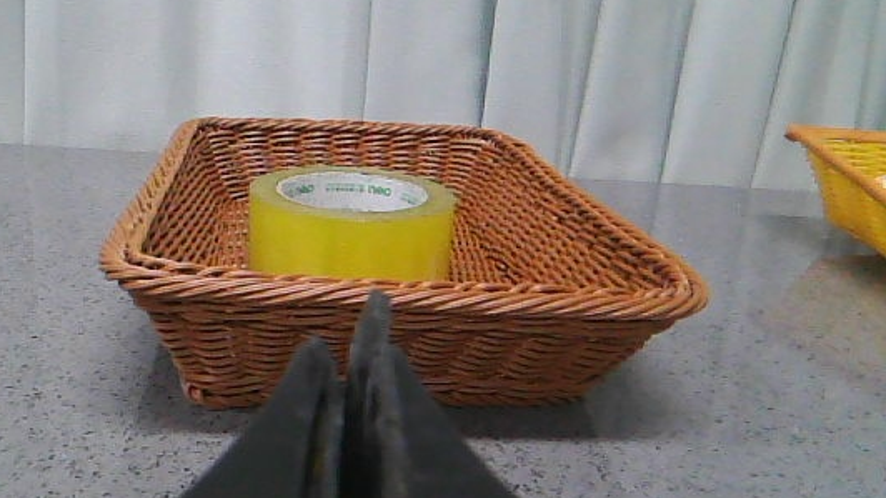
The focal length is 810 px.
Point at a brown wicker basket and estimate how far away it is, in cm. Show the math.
Location: (582, 290)
Opposite edges: (102, 262), (683, 262)
Apparent size = 683 - 102 = 581 px
Actual size ≈ 23.9 cm
Depth = focal length * actual size / apparent size = 810 * 23.9 / 581 = 33.3 cm
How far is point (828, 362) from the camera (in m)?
0.43
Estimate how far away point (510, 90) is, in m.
0.78
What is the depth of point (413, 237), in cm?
39.7
